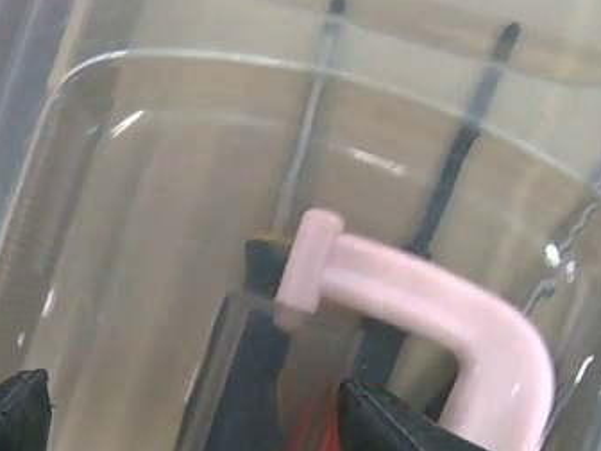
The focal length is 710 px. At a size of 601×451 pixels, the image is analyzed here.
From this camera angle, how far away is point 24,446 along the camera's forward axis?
0.396 feet

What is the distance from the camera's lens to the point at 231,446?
0.14 metres

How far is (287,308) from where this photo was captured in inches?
5.75

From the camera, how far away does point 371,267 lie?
0.482ft

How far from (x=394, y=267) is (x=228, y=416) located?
0.05 m

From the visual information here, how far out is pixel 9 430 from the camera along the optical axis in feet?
0.37

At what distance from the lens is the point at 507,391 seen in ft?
0.47

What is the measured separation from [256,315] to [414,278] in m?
0.03

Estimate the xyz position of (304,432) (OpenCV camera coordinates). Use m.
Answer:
(0.001, 0.043, 0.144)

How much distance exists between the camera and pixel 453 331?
14.5 centimetres

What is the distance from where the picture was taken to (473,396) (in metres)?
0.14

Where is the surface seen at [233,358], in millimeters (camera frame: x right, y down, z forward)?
(-14, 28, 146)

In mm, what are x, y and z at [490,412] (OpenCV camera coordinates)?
(37, 37, 141)

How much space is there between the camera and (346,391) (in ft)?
0.47
